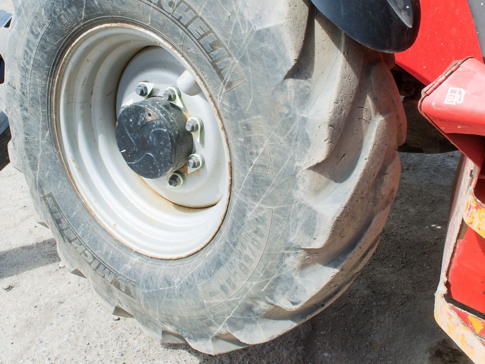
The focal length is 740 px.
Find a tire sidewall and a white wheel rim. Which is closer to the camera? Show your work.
Tire sidewall: pixel (237, 111), depth ≈ 168.8 cm
White wheel rim: pixel (99, 153), depth ≈ 223.7 cm
Compare the depths: 168.8 < 223.7
Answer: tire sidewall
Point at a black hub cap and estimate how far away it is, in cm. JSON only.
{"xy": [153, 137], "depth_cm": 195.8}
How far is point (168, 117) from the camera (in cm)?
195.0
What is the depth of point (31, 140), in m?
2.201
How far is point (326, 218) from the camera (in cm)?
161.9
